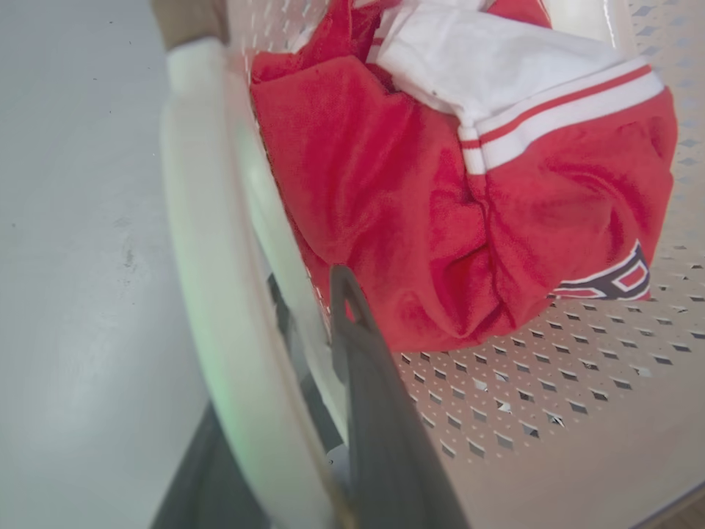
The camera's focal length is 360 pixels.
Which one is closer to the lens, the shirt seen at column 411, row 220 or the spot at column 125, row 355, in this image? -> The shirt seen at column 411, row 220.
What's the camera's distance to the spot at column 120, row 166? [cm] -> 35.2 centimetres.
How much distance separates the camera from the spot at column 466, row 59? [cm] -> 17.7 centimetres.
